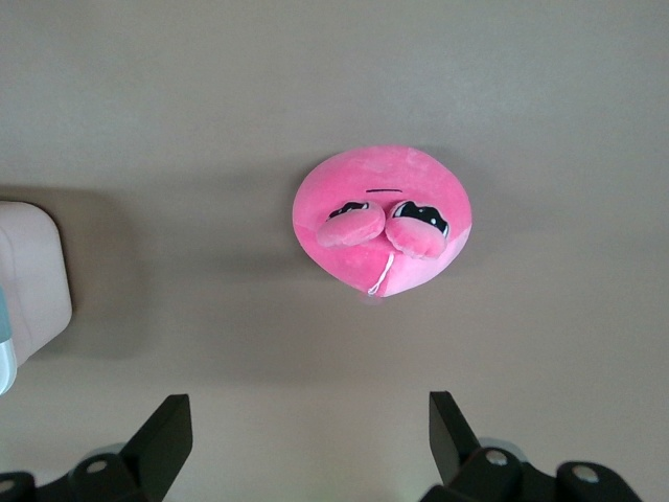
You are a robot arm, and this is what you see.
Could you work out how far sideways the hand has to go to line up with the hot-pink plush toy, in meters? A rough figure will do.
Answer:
Looks like 0.05 m to the right.
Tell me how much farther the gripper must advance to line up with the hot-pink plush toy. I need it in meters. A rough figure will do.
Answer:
Close to 0.18 m.
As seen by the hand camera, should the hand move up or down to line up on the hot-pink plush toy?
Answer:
In the picture, up.
